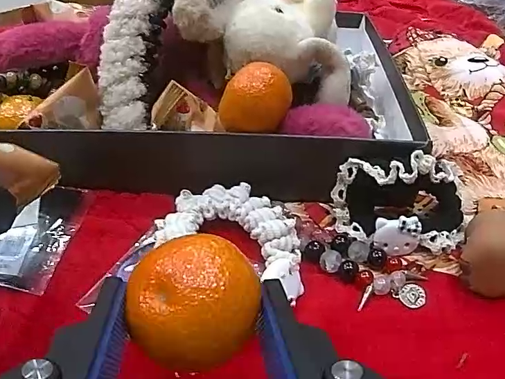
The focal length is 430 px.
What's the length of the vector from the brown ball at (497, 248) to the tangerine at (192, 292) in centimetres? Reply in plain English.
Looks like 13.4 centimeters.
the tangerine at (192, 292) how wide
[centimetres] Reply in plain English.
Approximately 3.6 centimeters.
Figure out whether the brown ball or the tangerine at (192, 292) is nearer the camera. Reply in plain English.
It looks like the tangerine is nearer.
